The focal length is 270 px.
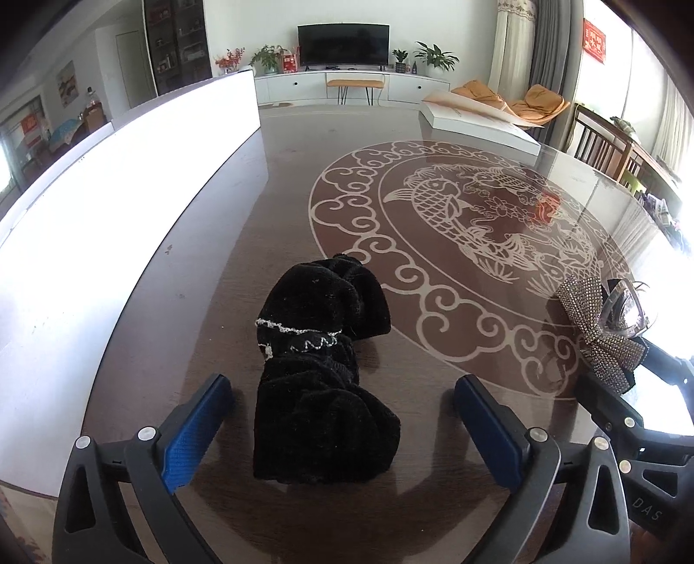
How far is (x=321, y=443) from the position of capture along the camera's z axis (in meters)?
0.070

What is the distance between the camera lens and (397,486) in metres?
0.089

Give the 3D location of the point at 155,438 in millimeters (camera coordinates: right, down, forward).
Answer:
(-58, 43, 60)

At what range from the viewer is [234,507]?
8.2 cm

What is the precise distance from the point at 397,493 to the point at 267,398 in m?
0.067

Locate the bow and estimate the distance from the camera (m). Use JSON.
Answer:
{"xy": [322, 382], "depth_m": 0.085}

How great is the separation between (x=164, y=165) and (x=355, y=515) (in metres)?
0.258

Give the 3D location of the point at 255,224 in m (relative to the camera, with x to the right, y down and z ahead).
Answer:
(-0.063, -0.057, 0.186)

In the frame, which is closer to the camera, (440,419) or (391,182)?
(440,419)

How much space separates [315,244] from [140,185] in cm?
14.0

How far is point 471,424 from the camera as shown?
0.293ft

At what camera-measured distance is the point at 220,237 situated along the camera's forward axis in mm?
179

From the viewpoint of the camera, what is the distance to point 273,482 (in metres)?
0.090

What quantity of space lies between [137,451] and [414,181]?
262 millimetres

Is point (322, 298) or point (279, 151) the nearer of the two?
point (322, 298)

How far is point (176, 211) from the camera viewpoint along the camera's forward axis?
0.631 ft

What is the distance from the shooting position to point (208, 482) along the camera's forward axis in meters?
0.088

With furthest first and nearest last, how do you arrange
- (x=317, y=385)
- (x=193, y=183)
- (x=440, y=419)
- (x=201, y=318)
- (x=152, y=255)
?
(x=193, y=183) > (x=152, y=255) > (x=201, y=318) > (x=440, y=419) > (x=317, y=385)
